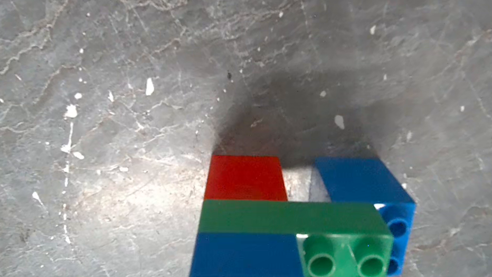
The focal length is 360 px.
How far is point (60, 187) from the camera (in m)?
0.173
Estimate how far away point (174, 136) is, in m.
0.163
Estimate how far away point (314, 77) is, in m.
0.153
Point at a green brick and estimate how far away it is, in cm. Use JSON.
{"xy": [344, 236], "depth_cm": 11.5}
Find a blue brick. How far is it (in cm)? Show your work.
Location: (245, 262)
Opposite edges: (191, 265), (302, 267)
Apparent size = sqrt((302 - 191)^2 + (267 - 265)^2) = 111 px
True size: about 3.1 cm
Depth = focal length * true size / apparent size = 360 * 3.1 / 111 = 10.1 cm
